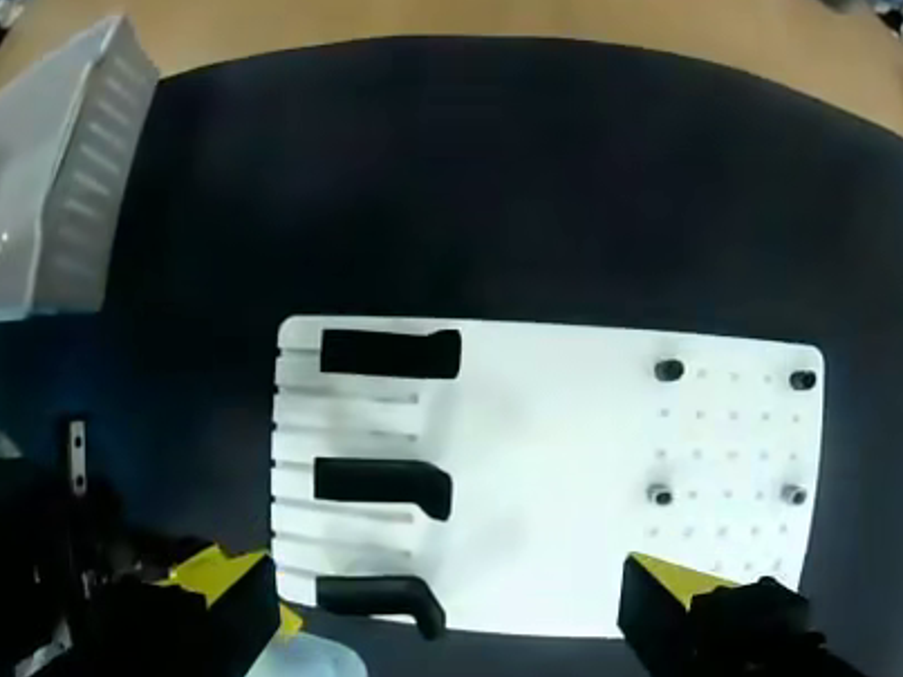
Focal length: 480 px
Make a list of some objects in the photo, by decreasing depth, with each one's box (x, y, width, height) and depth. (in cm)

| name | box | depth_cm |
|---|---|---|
| white pegboard | [271, 316, 554, 321] | 22.3 |
| black plastic handle | [316, 576, 130, 65] | 21.2 |
| black plastic handle | [314, 457, 139, 65] | 20.4 |
| black plastic handle | [320, 330, 142, 49] | 19.9 |

